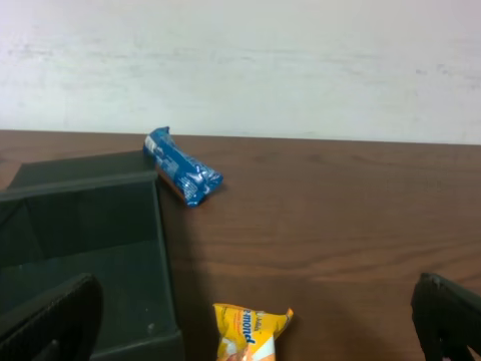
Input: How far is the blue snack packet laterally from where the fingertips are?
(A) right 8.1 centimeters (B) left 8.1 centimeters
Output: (B) left 8.1 centimeters
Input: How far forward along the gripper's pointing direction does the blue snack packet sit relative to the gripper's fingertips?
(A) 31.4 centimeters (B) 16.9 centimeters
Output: (A) 31.4 centimeters
